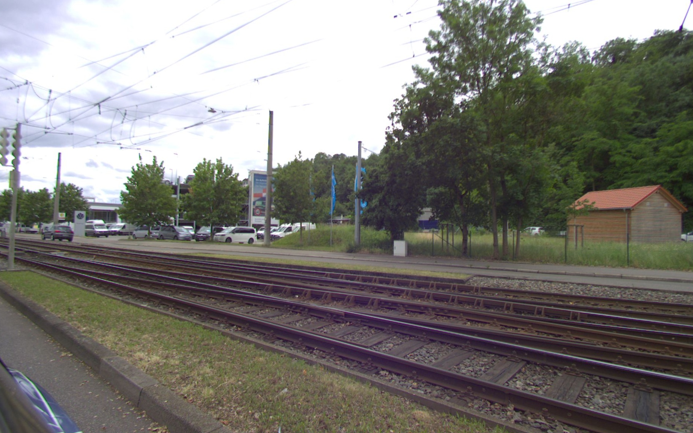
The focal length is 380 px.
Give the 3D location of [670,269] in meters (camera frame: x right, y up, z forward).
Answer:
(14.39, -2.29, 16.91)

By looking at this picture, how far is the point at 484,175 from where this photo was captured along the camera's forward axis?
74.4 feet

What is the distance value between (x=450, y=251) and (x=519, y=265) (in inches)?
266

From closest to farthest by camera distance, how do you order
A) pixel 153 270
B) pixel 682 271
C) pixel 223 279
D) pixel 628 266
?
pixel 223 279 → pixel 153 270 → pixel 682 271 → pixel 628 266

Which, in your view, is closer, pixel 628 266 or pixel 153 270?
pixel 153 270

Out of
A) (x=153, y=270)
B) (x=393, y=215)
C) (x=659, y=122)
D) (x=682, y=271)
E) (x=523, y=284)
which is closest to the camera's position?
(x=523, y=284)

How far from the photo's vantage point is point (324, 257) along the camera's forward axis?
945 inches

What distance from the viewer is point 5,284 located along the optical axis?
28.8ft

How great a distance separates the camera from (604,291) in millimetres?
9769

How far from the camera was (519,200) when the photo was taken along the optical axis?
20.9m

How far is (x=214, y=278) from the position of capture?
12.3 meters

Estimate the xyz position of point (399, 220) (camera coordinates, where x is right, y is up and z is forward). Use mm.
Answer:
(3518, -292, 25331)

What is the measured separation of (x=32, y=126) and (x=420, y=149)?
60.8ft

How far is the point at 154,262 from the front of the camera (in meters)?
17.8

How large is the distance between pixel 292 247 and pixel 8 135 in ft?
70.0

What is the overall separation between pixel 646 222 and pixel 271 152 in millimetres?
30093

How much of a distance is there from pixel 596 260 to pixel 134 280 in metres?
20.6

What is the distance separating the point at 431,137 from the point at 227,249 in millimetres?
19344

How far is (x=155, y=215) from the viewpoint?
44.0 meters

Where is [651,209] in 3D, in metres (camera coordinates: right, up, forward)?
(23.57, 0.55, 29.42)

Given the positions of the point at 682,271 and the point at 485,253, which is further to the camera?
the point at 485,253

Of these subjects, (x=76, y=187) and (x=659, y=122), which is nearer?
(x=659, y=122)

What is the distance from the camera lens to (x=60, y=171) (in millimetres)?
50804
